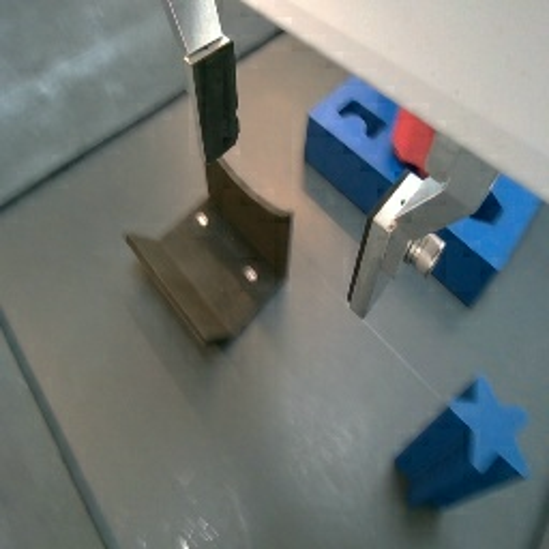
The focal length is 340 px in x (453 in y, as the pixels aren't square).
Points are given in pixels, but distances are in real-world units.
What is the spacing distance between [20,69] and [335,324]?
0.412 metres

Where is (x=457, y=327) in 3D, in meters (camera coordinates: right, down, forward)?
(0.184, 0.038, 0.323)

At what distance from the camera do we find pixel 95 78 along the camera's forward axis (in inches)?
16.53

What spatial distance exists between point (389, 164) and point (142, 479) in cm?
31.8

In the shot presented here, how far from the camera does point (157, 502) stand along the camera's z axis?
0.832 feet

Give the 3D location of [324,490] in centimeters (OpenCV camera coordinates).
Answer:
(4.4, 12.6, 25.9)

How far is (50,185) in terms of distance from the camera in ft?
1.304

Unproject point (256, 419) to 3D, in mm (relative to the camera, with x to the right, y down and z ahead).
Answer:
(-10, 92, 282)

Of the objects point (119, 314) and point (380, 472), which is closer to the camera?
point (380, 472)

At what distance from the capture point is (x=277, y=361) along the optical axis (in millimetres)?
305

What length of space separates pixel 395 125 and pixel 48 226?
15.17 inches

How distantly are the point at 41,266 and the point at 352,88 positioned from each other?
381mm

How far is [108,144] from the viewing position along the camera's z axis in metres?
0.431

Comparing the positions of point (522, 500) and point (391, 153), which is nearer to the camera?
point (522, 500)

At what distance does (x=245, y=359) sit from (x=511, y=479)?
0.199m

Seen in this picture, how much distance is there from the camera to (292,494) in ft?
0.846

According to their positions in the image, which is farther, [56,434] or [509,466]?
[56,434]

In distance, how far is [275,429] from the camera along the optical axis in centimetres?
27.8

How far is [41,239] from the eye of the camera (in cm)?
36.2

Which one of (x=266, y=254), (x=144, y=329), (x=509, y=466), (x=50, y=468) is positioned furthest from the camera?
(x=266, y=254)

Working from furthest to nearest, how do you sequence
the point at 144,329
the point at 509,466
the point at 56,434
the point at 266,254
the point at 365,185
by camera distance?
the point at 365,185 → the point at 266,254 → the point at 144,329 → the point at 56,434 → the point at 509,466

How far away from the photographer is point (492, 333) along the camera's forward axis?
0.321 metres

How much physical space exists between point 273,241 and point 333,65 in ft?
1.028
